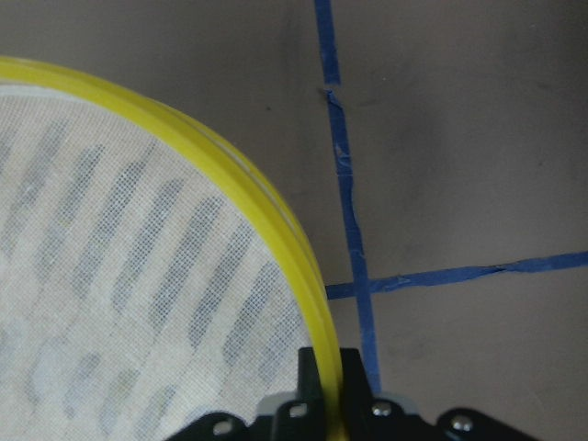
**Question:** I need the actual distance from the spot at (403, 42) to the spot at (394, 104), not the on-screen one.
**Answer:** about 3.8cm

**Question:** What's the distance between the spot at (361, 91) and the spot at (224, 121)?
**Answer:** about 9.0cm

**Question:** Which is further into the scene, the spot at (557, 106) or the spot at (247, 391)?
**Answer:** the spot at (557, 106)

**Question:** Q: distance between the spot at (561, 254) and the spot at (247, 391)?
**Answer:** about 23.1cm

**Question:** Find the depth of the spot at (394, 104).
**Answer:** about 27.2cm

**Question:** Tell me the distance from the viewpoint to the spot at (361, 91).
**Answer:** about 27.2cm

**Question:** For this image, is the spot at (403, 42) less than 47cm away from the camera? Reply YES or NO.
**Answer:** YES

